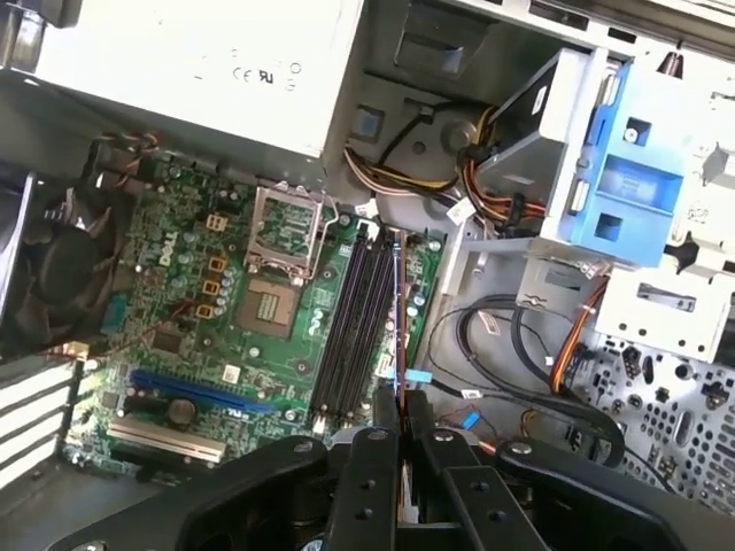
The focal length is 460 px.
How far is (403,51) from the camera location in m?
0.20

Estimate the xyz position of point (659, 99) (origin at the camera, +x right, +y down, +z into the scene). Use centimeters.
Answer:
(12.7, -7.9, 19.5)

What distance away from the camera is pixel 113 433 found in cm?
33.5

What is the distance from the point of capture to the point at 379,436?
0.12 metres

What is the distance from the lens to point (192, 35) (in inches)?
7.75

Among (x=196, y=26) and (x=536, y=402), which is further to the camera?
(x=536, y=402)

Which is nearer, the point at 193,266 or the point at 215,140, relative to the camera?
the point at 215,140

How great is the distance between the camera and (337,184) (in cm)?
35.0

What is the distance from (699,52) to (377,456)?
8.94 inches

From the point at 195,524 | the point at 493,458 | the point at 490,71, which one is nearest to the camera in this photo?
the point at 195,524

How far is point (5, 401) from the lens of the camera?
27.4 cm

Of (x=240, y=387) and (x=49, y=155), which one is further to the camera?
(x=240, y=387)

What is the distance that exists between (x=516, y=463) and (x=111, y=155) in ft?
0.97

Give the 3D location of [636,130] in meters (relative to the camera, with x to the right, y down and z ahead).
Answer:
(0.120, -0.067, 0.201)

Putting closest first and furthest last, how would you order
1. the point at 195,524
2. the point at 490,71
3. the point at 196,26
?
the point at 195,524, the point at 196,26, the point at 490,71

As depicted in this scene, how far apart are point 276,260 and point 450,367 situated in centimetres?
16.4

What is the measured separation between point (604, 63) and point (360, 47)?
12.0cm

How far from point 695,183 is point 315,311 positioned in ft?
0.82

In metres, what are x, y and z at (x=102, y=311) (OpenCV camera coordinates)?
(-0.173, 0.020, 0.293)

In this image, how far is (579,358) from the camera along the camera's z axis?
369mm

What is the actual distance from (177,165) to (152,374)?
0.16 meters

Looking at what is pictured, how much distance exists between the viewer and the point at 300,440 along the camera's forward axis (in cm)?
11.2

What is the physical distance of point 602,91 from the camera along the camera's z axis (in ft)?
0.66
